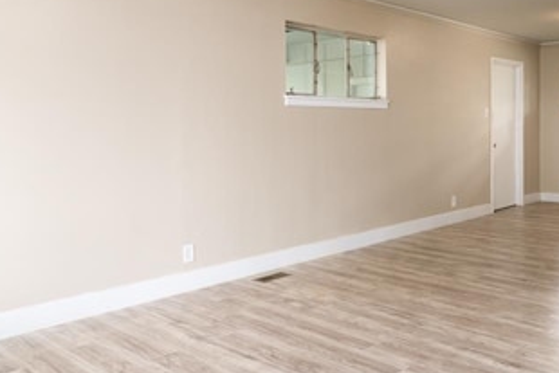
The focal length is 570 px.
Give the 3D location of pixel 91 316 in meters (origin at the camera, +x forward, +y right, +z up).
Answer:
(3.82, -1.12, -0.78)

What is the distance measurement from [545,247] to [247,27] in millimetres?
3366

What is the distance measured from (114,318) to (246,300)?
812 millimetres

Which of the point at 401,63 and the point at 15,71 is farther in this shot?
the point at 401,63

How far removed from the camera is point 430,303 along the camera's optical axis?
12.2 feet

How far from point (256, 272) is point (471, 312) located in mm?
1799

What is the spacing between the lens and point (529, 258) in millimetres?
4767

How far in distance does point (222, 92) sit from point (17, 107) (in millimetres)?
1405

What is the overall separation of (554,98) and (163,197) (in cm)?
625

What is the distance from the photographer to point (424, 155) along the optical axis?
6.14 m

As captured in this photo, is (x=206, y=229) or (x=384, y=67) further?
(x=384, y=67)

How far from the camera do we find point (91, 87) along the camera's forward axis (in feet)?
12.2

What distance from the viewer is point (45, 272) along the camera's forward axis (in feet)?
12.0

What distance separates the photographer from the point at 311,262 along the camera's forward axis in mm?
5005

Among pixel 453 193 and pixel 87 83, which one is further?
pixel 453 193

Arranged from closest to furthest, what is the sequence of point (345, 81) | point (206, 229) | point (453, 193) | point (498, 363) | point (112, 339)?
point (498, 363) < point (112, 339) < point (206, 229) < point (345, 81) < point (453, 193)

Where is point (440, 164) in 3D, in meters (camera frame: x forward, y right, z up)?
(6.37, 1.86, 0.25)

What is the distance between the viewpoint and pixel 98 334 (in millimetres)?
3511

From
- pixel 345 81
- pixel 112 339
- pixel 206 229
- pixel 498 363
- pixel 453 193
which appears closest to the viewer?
pixel 498 363

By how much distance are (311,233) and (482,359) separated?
2.45m

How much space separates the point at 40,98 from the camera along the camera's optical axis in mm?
3527

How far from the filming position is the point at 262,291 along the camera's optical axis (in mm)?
4218

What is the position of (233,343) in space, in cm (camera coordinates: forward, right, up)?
(325, -23, -83)
